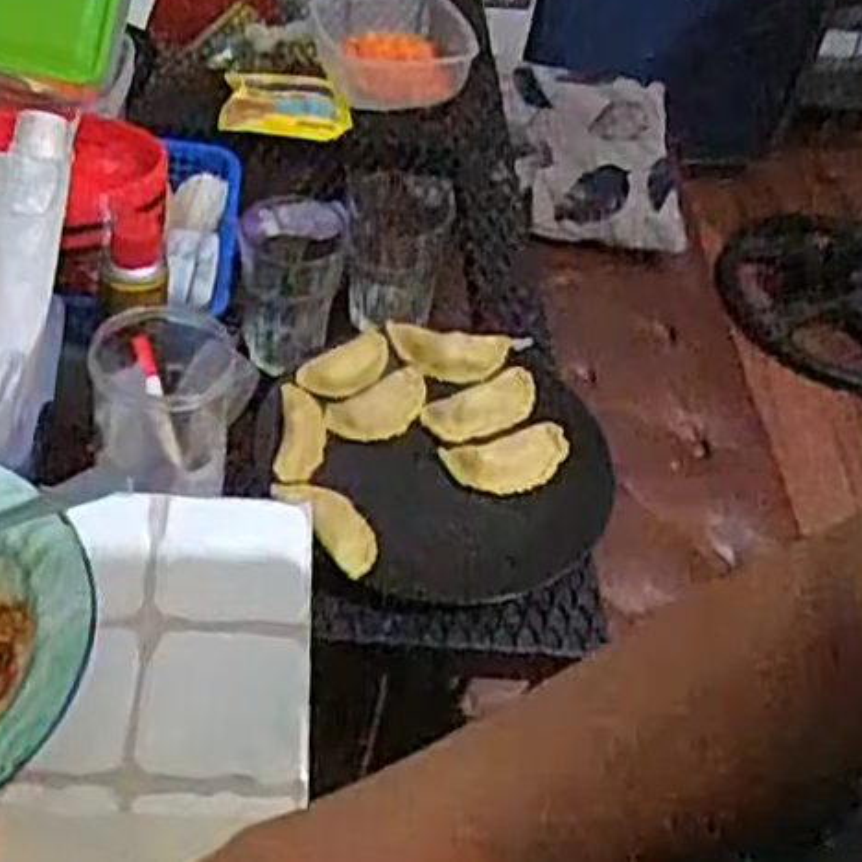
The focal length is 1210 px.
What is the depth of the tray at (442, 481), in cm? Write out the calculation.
Edges: (270, 463), (612, 463)
Real span ≈ 26.0 cm
Apparent span = 612 - 270 = 342 px
Depth = focal length · real span / apparent span = 1210 · 26.0 / 342 = 92.0 cm
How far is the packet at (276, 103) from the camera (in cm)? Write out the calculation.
Edges: (221, 105), (352, 119)
Real span ≈ 13.5 cm
Apparent span = √((352 - 221)² + (119 - 105)²) = 132 px
Depth = focal length · real span / apparent span = 1210 · 13.5 / 132 = 123.8 cm
